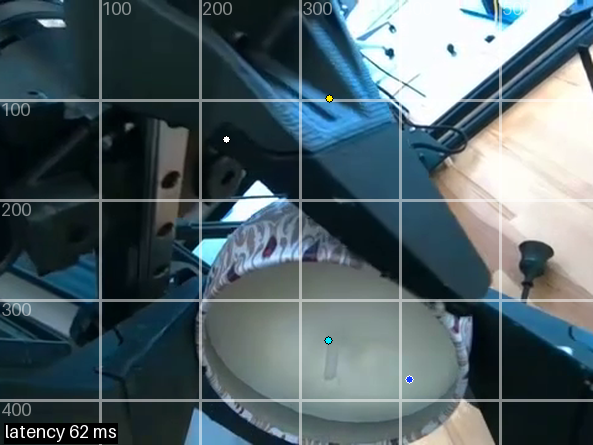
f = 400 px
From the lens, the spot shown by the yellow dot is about 9 centimetres away.
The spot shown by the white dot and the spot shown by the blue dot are 7 centimetres apart.
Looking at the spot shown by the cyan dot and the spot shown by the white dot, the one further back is the spot shown by the cyan dot.
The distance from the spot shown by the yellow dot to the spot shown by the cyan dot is 6 centimetres.
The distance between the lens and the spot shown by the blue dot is 10 centimetres.
